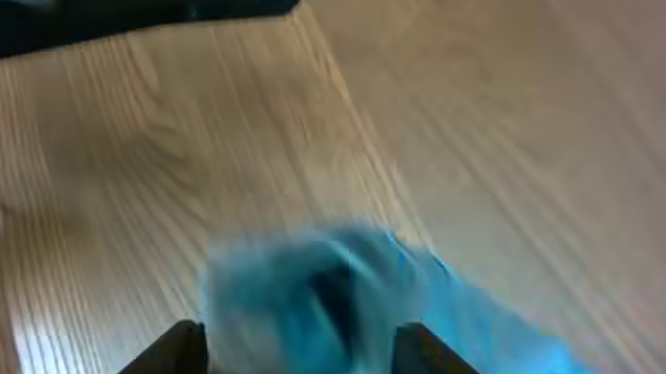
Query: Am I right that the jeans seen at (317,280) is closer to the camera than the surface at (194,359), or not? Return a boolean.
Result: False
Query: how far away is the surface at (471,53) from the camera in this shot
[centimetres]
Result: 45.0 centimetres
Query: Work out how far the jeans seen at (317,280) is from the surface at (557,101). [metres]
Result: 0.263 metres
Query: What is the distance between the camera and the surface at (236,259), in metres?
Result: 0.398 metres
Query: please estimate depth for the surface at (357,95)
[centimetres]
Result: 43.8 centimetres
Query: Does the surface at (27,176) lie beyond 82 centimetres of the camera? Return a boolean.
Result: False
